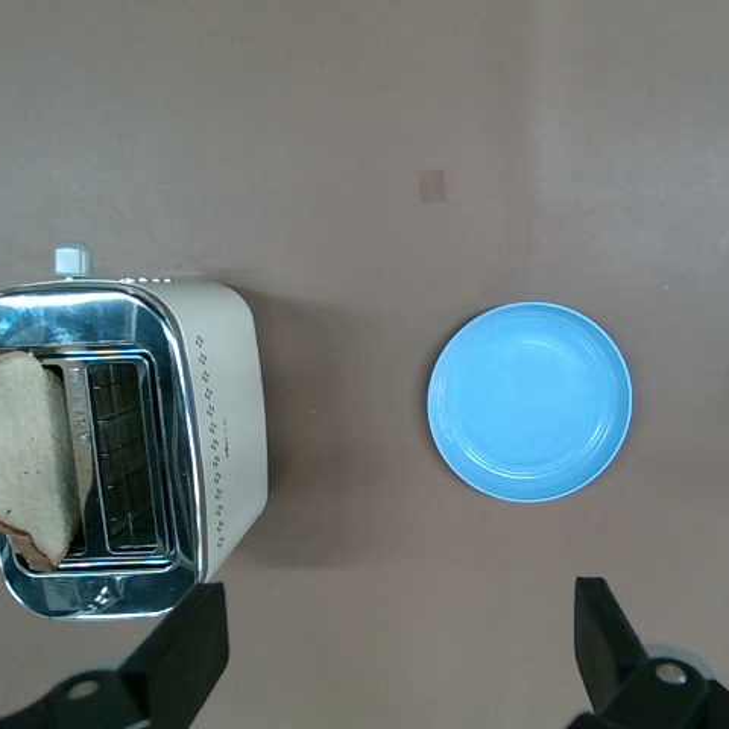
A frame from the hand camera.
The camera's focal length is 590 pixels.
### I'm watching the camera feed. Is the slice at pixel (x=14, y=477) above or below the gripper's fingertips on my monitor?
Above

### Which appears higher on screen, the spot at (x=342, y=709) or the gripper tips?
The gripper tips

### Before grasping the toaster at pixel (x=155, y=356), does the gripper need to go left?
Yes

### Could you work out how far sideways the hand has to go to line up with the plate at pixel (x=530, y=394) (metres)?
0.098 metres right

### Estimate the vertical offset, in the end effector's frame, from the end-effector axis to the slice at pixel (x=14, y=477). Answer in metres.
0.026 metres down

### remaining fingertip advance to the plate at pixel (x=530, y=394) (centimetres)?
Approx. 42.3 centimetres

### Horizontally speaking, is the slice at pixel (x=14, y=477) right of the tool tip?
No

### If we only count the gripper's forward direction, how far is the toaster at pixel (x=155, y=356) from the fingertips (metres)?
Approx. 0.242 metres

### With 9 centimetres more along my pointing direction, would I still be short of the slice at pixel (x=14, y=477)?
Yes

